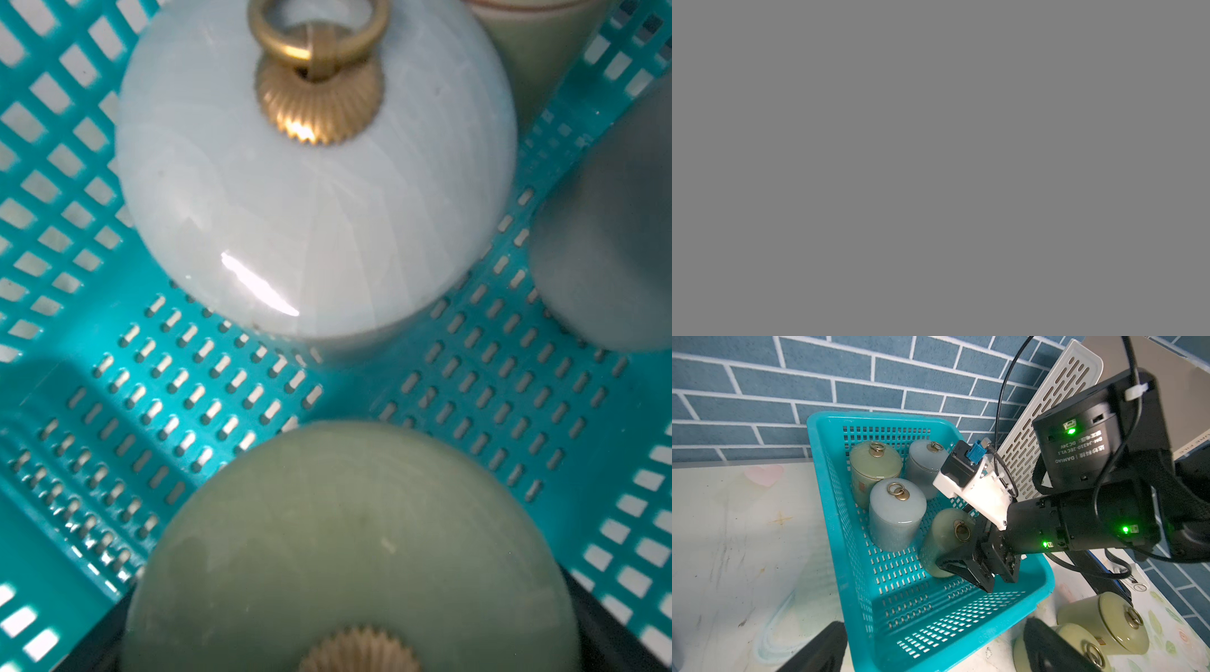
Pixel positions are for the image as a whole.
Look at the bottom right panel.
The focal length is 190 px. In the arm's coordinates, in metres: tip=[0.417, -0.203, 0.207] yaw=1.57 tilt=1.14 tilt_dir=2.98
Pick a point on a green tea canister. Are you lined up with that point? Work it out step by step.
Green tea canister: pixel (938, 537)
Going straight down, the gripper lands at: (891, 646)
Gap right in the picture ≈ 0.040 m
Gap up in the picture ≈ 0.113 m
Picture right, in the arm's axes = (cos(yaw), sin(yaw)) = (cos(1.57), sin(1.57)) = (0.001, 1.000)
Picture up, in the arm's axes = (-sin(yaw), cos(yaw)) = (-1.000, 0.001)
Move = gap right × picture right + gap up × picture up = 0.040 × (0.001, 1.000) + 0.113 × (-1.000, 0.001) = (-0.113, 0.040) m
Target = tip + move = (0.417, -0.203) + (-0.113, 0.040) = (0.304, -0.163) m
Length of the move = √((-0.113)² + 0.040²) = 0.120 m
Lined up (within 0.02 m)? 0.120 ≥ 0.02, so no
